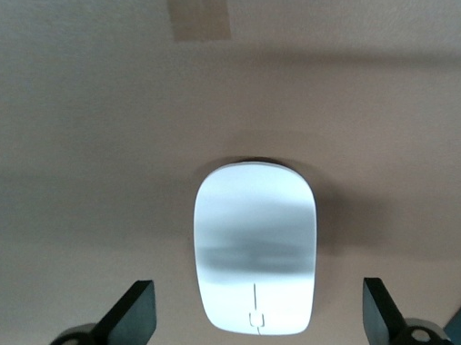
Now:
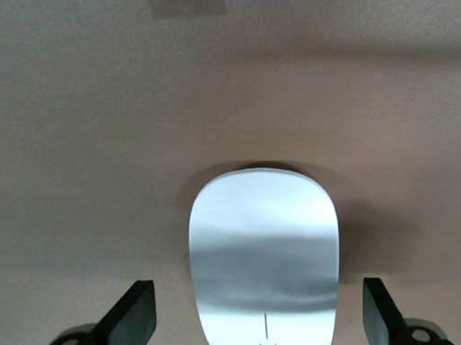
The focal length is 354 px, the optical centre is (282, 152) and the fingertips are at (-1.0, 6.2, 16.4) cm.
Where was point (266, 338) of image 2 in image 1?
[255, 308]
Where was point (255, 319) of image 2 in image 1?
[247, 289]
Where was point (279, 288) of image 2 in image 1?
[268, 261]
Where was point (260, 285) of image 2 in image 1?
[252, 261]
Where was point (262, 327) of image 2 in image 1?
[251, 298]
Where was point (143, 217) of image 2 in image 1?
[155, 201]
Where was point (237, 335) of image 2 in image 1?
[231, 306]
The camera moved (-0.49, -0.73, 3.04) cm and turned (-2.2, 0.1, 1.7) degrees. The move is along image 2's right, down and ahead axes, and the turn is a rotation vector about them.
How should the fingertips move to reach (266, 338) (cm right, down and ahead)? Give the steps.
In image 1: (255, 308)
Lens distortion: small
Without the rotation = (255, 308) rotated by (2.2, -0.1, -1.7) degrees = (259, 293)
Shift in y = 293 - 338 = -45 px
Pixels from centre = 293 - 152 = 141 px
Depth = (focal length × move down - pixels from centre × move ahead) / shift = (354 × (-0.73) - 141 × 3.04) / (-45) = (-258.42 - 428.64) / (-45) = -687.06 / (-45) = 15.3 cm
Right of the camera = (x - centre x) × depth / focal length = (266 - 282) × 15.3 / 354 = -0.7 cm
Down from the camera = (y - centre y) × depth / focal length = (338 - 152) × 15.3 / 354 = 8.0 cm
Offset = (right, down, depth) - fingertips = (-0.7, 8.0, 15.3) - (-1.0, 6.2, 16.4) = (0.3, 1.8, -1.1) cm
Between the fingers? maybe
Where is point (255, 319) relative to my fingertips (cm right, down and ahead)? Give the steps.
In image 1: (247, 289)
Lens distortion: small
Without the rotation = (247, 289) rotated by (2.2, -0.1, -1.7) degrees = (251, 275)
Shift in y = 275 - 319 = -44 px
Pixels from centre = 275 - 152 = 123 px
Depth = (focal length × move down - pixels from centre × move ahead) / shift = (354 × (-0.73) - 123 × 3.04) / (-44) = (-258.42 - 373.92) / (-44) = -632.34 / (-44) = 14.4 cm
Right of the camera = (x - centre x) × depth / focal length = (255 - 282) × 14.4 / 354 = -1.1 cm
Down from the camera = (y - centre y) × depth / focal length = (319 - 152) × 14.4 / 354 = 6.8 cm
Offset = (right, down, depth) - fingertips = (-1.1, 6.8, 14.4) - (-1.0, 6.2, 16.4) = (-0.1, 0.6, -2.0) cm
Between the fingers? yes
